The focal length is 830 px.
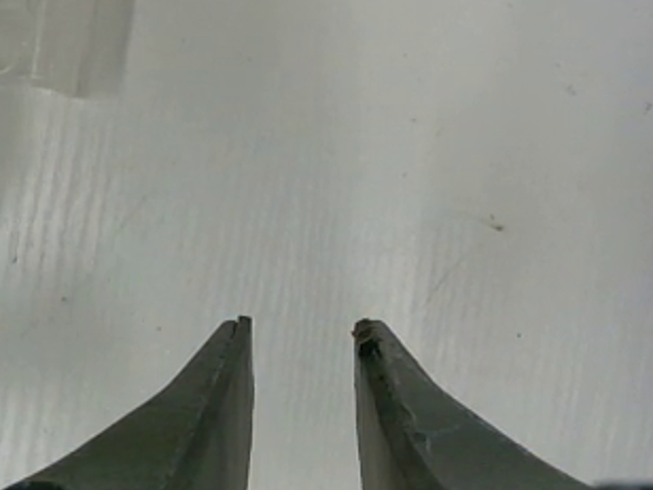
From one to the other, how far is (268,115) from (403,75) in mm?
46

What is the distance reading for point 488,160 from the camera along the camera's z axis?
0.271 m

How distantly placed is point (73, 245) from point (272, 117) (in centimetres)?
7.8

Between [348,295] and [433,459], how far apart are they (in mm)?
189

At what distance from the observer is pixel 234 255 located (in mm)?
272

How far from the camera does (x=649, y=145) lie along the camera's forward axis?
0.272 meters

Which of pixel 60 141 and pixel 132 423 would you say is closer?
pixel 132 423

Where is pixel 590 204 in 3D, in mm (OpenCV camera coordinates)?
(87, -13, 273)

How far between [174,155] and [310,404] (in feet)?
0.306

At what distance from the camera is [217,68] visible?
0.267 metres

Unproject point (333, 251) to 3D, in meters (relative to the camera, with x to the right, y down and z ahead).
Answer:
(0.002, 0.002, 0.272)

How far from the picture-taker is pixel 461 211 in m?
0.272

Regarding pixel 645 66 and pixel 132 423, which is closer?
pixel 132 423

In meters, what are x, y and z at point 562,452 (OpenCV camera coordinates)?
(0.079, 0.070, 0.280)

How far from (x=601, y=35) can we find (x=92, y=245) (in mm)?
179

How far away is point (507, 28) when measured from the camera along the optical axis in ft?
0.879

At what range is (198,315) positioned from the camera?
273 millimetres

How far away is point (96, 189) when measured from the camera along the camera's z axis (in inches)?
10.59

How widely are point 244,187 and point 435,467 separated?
0.196 m

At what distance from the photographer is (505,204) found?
27.2cm
